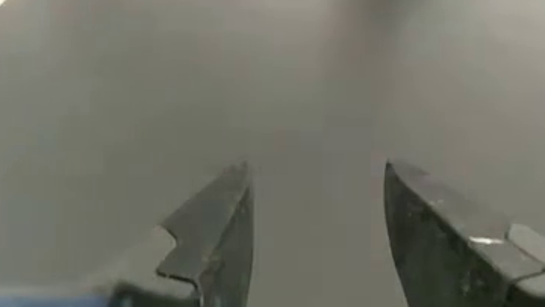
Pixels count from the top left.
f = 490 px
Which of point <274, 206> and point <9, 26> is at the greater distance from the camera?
point <9, 26>

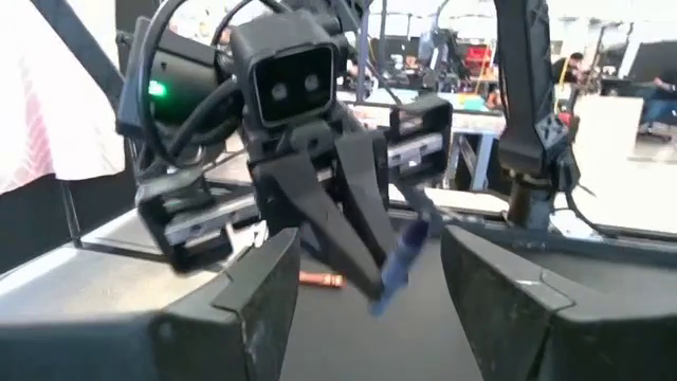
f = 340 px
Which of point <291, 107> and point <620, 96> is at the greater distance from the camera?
point <620, 96>

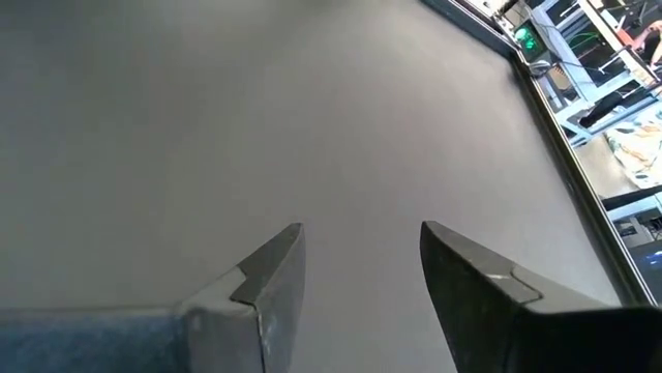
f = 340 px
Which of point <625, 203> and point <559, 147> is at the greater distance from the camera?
point <625, 203>

